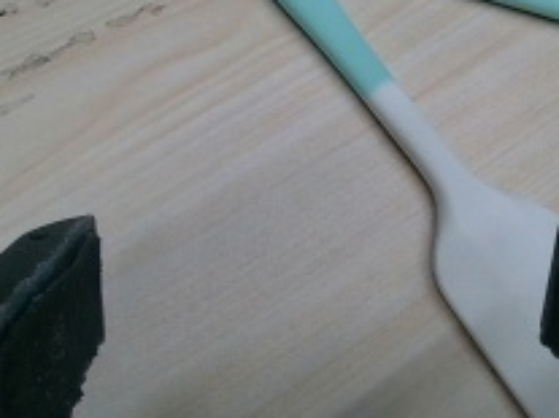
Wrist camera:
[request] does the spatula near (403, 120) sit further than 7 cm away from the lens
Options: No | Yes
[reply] Yes
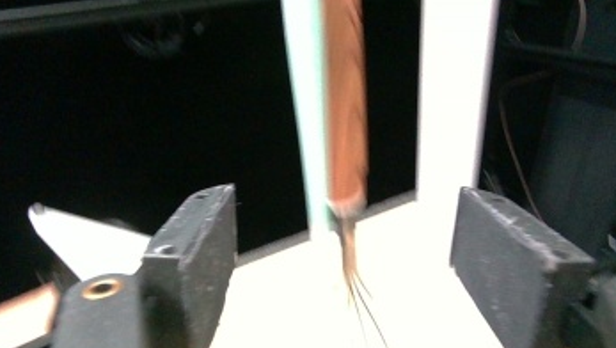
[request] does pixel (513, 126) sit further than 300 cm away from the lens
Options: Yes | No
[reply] No
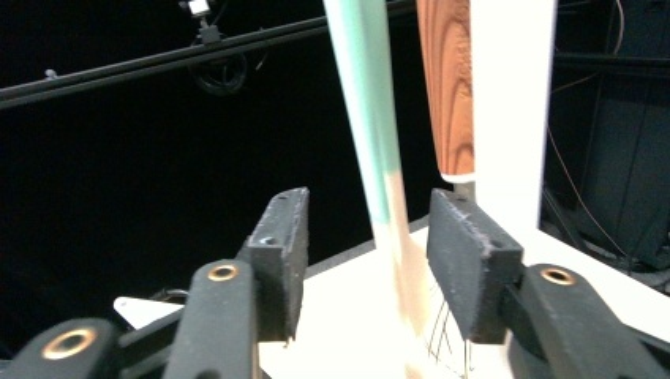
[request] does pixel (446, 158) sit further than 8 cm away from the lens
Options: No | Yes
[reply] Yes
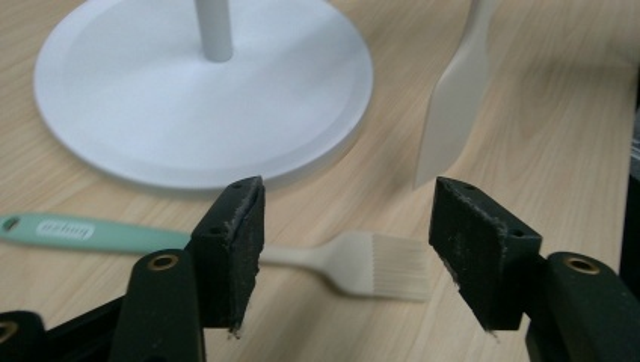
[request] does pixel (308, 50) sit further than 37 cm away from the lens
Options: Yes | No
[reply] No
